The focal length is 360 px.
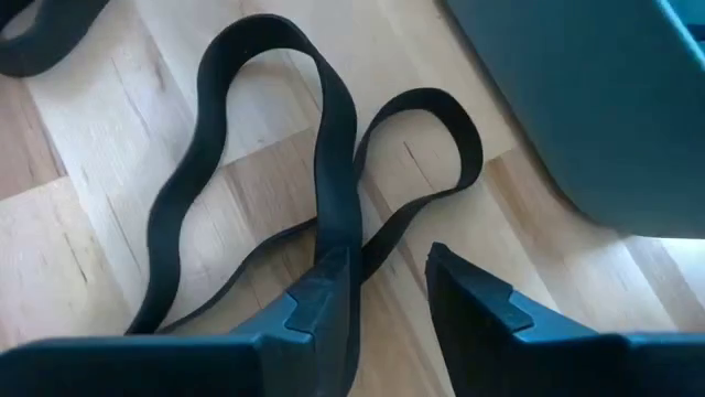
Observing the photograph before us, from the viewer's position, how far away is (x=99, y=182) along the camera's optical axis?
11.9 cm

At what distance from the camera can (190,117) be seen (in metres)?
0.129

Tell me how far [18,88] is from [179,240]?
0.076 m

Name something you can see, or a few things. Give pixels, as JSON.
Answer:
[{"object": "black rubber band", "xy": [331, 189]}]

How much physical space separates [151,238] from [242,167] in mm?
38

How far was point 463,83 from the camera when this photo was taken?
154 millimetres

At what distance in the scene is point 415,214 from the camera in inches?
5.34

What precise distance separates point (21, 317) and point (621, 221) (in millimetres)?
200

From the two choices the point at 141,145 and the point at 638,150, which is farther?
the point at 141,145

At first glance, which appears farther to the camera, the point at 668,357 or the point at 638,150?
the point at 638,150

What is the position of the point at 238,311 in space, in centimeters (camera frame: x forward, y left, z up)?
(11.8, 4.0, -3.7)

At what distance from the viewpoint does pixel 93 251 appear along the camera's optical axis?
0.374 feet

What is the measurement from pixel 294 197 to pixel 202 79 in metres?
0.053

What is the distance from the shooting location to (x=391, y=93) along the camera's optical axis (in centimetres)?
14.7

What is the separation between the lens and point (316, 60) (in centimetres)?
13.9

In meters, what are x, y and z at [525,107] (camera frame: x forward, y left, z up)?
(0.140, -0.066, 0.036)

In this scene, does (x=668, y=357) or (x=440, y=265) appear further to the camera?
(x=440, y=265)

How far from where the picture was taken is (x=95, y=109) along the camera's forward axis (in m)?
0.124
